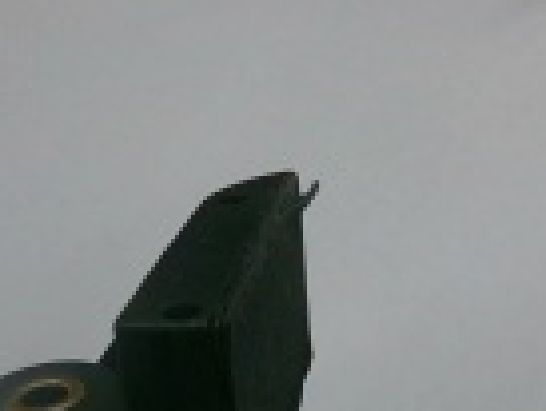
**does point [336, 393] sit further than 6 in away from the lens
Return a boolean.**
true

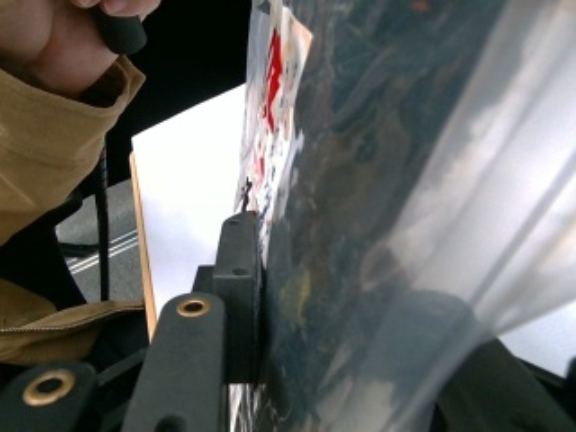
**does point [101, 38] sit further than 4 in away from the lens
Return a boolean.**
true

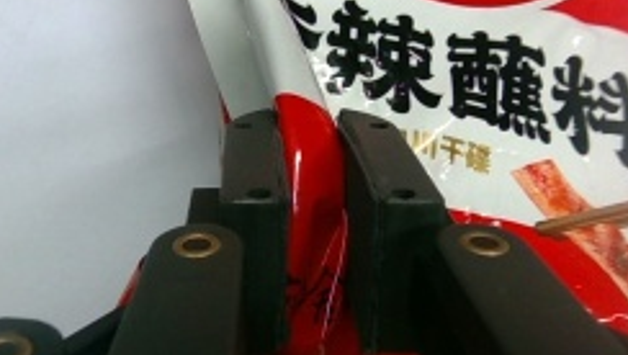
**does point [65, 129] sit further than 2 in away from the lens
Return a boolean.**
true

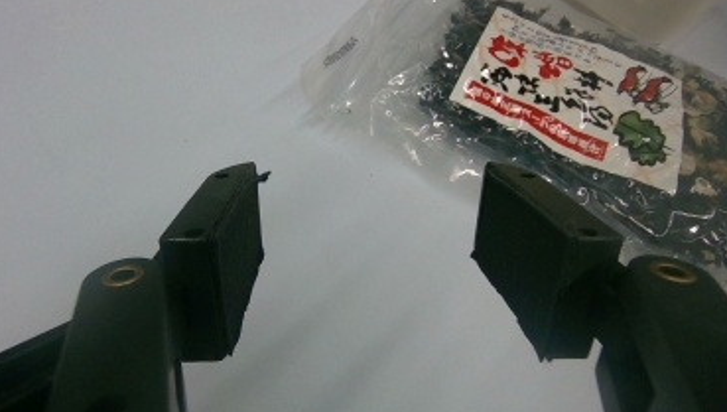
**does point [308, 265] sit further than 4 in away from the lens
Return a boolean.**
true

